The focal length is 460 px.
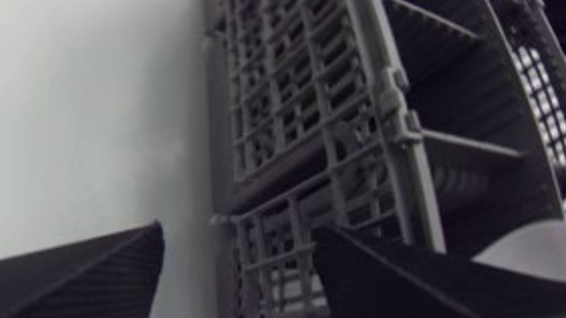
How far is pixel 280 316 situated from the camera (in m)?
0.15

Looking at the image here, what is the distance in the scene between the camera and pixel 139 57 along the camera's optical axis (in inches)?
8.35

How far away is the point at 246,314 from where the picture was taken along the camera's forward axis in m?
0.17

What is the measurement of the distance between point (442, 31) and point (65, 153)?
177 mm

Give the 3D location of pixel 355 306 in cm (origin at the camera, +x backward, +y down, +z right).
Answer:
(-8.5, 2.9, 1.4)

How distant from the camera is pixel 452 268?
0.07 metres

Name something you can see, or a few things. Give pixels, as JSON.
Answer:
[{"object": "basket", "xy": [343, 57]}]

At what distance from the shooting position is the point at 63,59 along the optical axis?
19.0cm

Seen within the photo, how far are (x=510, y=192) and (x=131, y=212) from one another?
0.17 metres

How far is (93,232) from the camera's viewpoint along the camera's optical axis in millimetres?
170

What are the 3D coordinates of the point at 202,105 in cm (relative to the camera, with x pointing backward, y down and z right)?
(-22.2, -2.6, -4.0)

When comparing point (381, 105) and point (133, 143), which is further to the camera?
point (133, 143)

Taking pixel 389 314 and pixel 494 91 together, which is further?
pixel 494 91

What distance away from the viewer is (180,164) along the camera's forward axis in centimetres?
20.3

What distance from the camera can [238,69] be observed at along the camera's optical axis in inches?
7.56

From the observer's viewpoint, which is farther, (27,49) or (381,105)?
(27,49)

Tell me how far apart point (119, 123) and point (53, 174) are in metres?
0.04

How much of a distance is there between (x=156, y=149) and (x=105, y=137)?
0.02 meters
